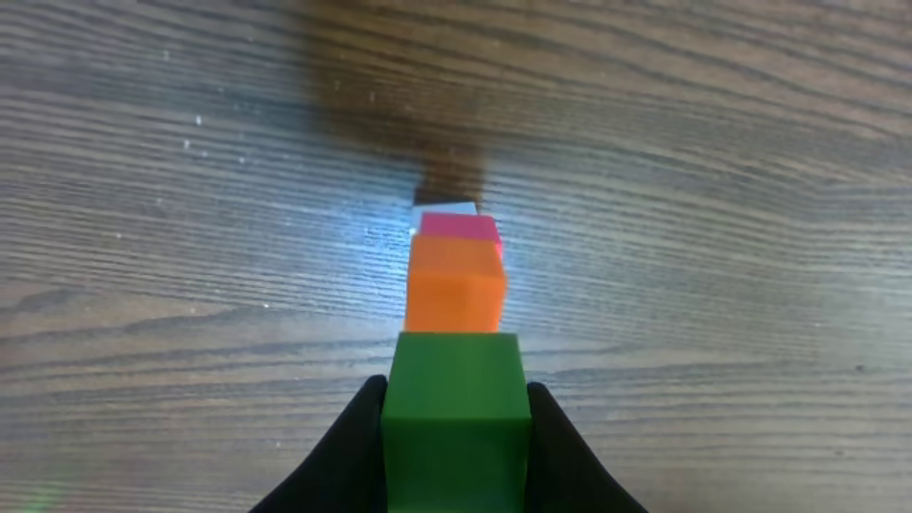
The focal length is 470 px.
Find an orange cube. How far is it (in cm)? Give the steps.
Pixel: (458, 277)
Endpoints: (407, 282), (504, 288)
Size in the image = √((504 − 407)² + (288 − 282)²) = 97 px
Actual size ≈ 2.6 cm
Distance = focal length × actual size / size in the image = 470 × 2.6 / 97 = 12.6 cm
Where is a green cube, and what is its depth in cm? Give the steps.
Pixel: (458, 418)
Endpoints: (382, 423), (530, 423)
Size in the image = 530 − 382 = 148 px
Actual size ≈ 2.5 cm
Distance = focal length × actual size / size in the image = 470 × 2.5 / 148 = 7.9 cm
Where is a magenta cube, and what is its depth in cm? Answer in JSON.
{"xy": [448, 225], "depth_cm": 15.1}
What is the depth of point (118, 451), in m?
0.235
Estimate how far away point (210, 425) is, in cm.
23.1
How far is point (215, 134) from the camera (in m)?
0.174
